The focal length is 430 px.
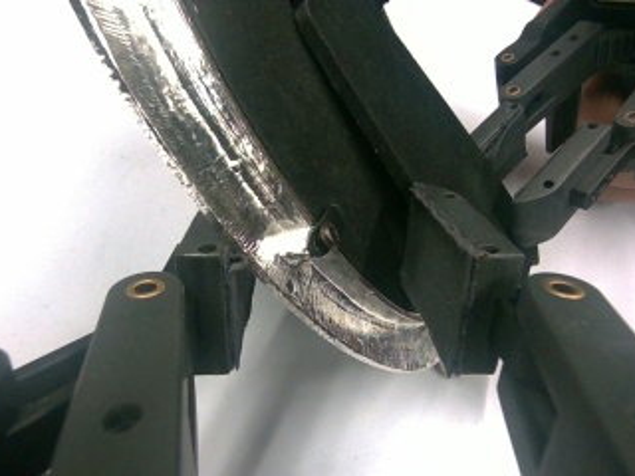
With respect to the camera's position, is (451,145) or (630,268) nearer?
(451,145)

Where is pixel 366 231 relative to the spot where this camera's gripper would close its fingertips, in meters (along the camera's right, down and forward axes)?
(0.009, 0.003, -0.012)

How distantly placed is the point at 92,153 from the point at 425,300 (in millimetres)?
136

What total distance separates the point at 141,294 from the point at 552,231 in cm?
13.7

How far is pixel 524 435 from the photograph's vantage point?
0.07m

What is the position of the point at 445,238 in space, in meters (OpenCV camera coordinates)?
(0.025, 0.000, 0.085)

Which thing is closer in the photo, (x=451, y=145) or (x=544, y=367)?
(x=544, y=367)

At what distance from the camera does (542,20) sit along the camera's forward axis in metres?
0.20

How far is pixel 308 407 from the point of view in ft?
0.42

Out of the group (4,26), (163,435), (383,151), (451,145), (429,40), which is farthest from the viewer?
(429,40)

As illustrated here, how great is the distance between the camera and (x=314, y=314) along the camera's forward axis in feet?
0.28

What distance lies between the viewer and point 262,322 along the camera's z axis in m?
0.14

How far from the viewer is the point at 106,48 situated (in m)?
0.06

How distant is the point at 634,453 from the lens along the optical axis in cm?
4.7

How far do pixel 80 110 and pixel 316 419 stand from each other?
0.15m

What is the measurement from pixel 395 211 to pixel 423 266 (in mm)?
18

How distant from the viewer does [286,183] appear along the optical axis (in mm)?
80

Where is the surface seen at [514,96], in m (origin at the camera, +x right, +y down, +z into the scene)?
(0.080, -0.058, 0.177)

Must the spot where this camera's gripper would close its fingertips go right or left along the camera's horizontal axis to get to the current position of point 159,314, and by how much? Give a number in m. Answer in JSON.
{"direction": "left", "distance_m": 0.025}

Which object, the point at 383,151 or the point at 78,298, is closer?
the point at 383,151

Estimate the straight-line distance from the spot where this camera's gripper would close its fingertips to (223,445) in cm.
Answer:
6.7

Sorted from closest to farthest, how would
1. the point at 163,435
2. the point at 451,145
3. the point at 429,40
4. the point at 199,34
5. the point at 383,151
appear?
the point at 163,435 < the point at 199,34 < the point at 383,151 < the point at 451,145 < the point at 429,40

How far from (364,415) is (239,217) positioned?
8.6 cm

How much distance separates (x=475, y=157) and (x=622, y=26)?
0.339 feet

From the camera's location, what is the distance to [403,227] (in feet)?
0.35

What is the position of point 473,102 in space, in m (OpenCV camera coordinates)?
(0.097, -0.085, 0.271)

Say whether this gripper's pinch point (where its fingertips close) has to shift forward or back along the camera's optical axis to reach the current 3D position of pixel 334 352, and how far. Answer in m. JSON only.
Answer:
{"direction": "forward", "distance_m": 0.034}
